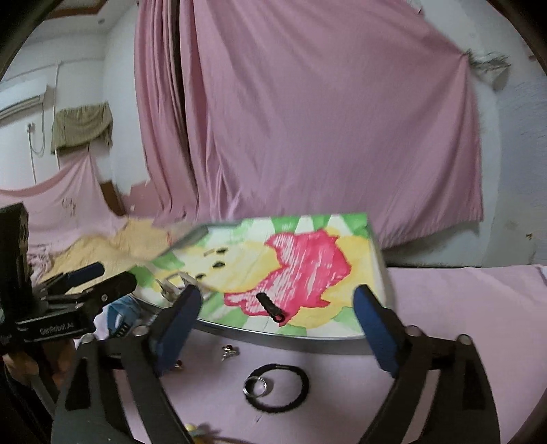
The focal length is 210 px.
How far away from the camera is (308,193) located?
3.205 ft

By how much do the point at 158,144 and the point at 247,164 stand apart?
1.00 m

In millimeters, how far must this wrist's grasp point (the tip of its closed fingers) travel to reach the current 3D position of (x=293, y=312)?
114

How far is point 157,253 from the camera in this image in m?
1.13

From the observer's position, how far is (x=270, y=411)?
0.12 meters

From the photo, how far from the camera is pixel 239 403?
13.3cm

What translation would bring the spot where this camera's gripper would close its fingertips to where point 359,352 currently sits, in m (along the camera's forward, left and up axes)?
(0.026, -0.074, -0.073)

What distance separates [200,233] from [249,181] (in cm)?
61.5

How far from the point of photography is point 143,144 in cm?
144.5

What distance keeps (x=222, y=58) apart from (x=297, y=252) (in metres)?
1.10

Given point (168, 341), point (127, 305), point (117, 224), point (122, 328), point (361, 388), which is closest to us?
point (168, 341)

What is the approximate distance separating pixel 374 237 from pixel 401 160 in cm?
71.4

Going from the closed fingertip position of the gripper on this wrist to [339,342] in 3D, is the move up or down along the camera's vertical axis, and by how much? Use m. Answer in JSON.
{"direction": "down", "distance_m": 0.056}

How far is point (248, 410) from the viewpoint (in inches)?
4.99

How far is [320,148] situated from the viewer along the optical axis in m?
0.90

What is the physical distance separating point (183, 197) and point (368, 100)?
1415 millimetres

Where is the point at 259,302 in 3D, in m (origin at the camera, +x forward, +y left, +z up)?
(0.248, 0.019, -0.088)

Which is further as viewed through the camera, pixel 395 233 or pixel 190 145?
pixel 190 145

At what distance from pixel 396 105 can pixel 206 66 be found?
3.230 ft

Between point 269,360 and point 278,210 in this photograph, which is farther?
point 278,210

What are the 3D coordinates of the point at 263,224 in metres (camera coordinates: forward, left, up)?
(0.407, 0.022, 0.011)

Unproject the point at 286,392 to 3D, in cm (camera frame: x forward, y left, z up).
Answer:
(14.0, -1.0, -13.9)

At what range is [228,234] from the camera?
1.411 feet

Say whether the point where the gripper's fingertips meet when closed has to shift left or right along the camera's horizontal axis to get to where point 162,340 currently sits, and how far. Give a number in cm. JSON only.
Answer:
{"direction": "left", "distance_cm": 4.5}

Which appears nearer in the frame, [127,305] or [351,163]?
[127,305]

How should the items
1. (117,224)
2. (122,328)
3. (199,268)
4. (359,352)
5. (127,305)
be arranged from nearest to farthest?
1. (359,352)
2. (122,328)
3. (127,305)
4. (199,268)
5. (117,224)

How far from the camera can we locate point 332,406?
12.1 cm
